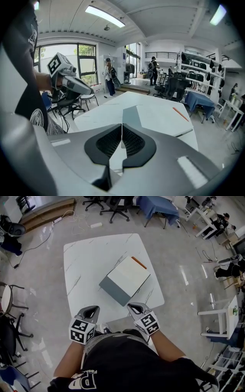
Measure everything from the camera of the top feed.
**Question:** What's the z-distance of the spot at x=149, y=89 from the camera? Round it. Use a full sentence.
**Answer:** The spot at x=149, y=89 appears at a camera distance of 276 centimeters.

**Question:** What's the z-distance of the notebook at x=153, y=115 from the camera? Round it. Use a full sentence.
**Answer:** The notebook at x=153, y=115 appears at a camera distance of 24 centimeters.

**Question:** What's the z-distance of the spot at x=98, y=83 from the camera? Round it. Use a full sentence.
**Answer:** The spot at x=98, y=83 appears at a camera distance of 320 centimeters.

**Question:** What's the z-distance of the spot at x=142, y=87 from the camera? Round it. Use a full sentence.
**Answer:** The spot at x=142, y=87 appears at a camera distance of 299 centimeters.

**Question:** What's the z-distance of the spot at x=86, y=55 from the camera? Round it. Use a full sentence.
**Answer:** The spot at x=86, y=55 appears at a camera distance of 219 centimeters.

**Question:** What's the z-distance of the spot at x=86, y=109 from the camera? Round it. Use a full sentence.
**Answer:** The spot at x=86, y=109 appears at a camera distance of 162 centimeters.

